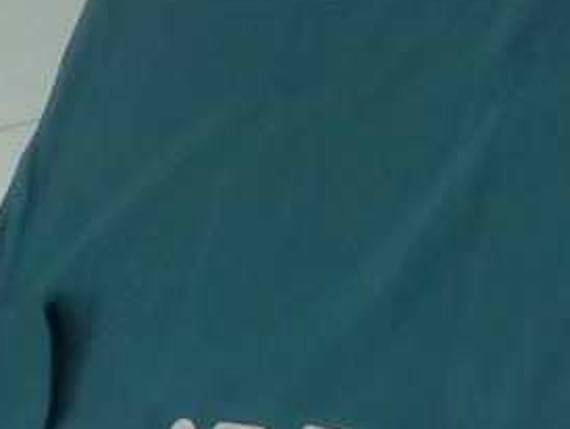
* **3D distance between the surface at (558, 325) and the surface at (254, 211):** 15.4 cm
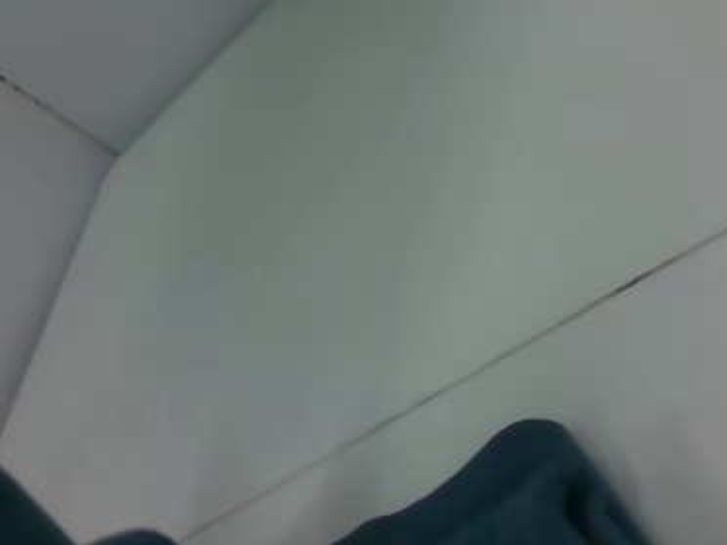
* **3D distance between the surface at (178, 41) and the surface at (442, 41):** 49.1 cm
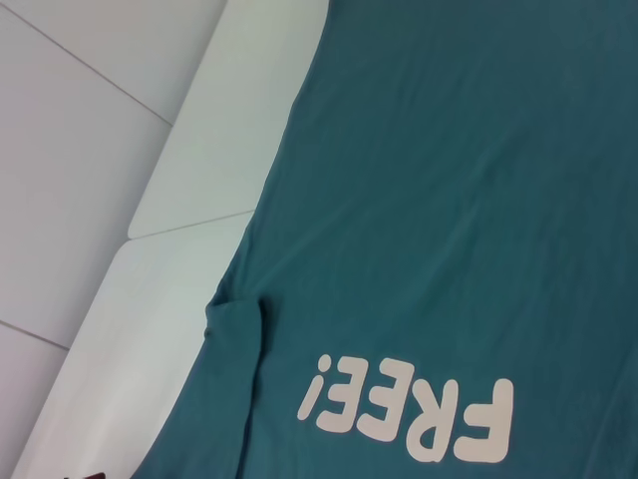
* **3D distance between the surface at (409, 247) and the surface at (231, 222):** 28.0 cm
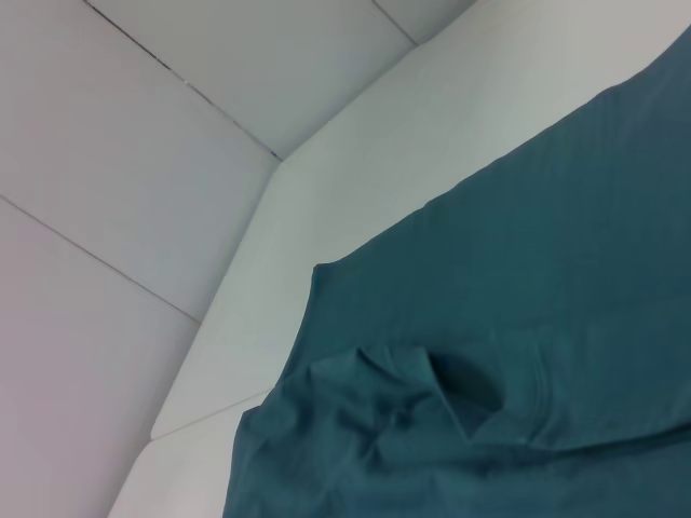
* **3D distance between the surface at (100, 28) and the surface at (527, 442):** 100.1 cm
